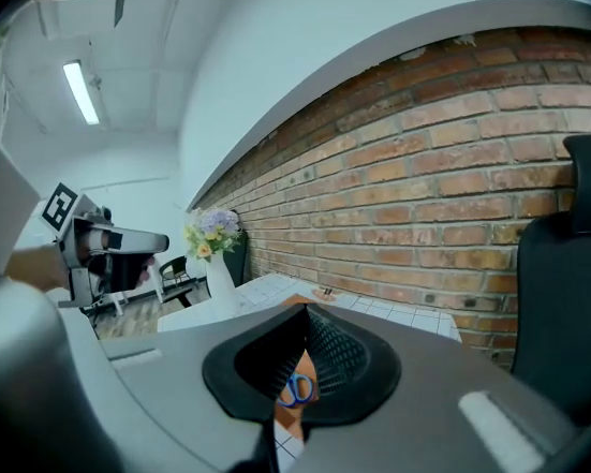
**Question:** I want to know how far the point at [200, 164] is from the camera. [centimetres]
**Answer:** 124.7cm or so.

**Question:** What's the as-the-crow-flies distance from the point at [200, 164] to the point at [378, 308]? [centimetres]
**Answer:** Estimated: 160.7cm.

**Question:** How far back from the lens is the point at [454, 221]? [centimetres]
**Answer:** Roughly 27.3cm.

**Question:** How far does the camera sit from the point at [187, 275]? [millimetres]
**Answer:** About 2495mm.

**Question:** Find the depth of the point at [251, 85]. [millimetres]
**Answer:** That's 487mm.

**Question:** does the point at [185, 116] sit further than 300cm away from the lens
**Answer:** No

